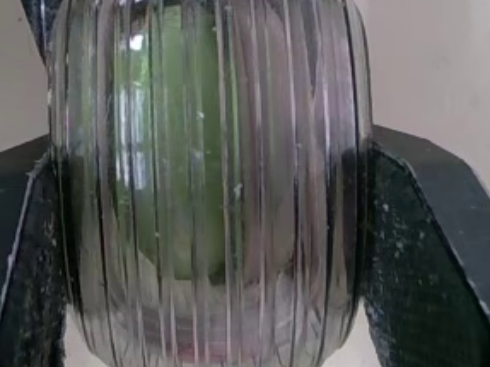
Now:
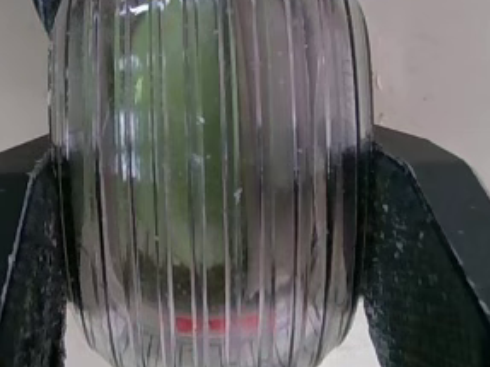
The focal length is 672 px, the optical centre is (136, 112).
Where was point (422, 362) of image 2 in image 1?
on the gripper
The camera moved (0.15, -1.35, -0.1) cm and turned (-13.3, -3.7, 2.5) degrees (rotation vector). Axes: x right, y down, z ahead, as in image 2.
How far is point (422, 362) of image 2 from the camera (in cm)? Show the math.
Match in image 1: it moves with the camera, so can't triangulate
Depth ≈ 7.1 cm
